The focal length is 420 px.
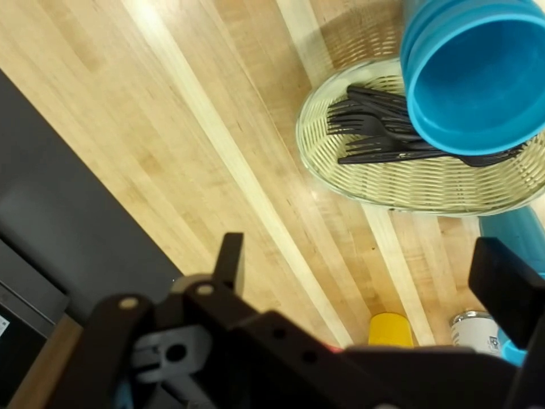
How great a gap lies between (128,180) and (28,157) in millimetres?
1757

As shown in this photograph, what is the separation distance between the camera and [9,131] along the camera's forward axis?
1.900 meters

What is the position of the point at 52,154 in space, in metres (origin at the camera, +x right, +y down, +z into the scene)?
(-1.010, -0.229, 1.945)

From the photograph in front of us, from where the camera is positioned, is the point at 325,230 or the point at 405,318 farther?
the point at 405,318

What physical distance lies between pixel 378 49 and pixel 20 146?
2.024 m

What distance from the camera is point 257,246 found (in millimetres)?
578

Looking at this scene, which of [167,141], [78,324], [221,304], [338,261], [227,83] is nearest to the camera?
[221,304]

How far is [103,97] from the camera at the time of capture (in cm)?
45.4

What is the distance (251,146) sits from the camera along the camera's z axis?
462 mm

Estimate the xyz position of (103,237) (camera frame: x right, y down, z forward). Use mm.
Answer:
(-932, 183, 2322)

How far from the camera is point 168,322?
0.109m

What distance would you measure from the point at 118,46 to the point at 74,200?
1.937 meters

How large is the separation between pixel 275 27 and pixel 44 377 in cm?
275.1

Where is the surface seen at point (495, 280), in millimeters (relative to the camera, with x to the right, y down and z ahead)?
(77, 26, 141)

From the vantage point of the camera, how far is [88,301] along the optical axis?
2.807 metres

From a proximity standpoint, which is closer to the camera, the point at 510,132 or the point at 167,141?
the point at 510,132

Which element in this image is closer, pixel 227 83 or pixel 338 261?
pixel 227 83

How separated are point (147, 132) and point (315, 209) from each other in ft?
0.708

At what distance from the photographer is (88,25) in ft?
1.316

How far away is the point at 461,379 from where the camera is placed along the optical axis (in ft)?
0.279

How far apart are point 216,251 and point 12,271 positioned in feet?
7.775

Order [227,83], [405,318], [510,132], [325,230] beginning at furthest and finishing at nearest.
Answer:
[405,318], [325,230], [227,83], [510,132]

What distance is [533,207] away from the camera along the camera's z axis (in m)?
0.456
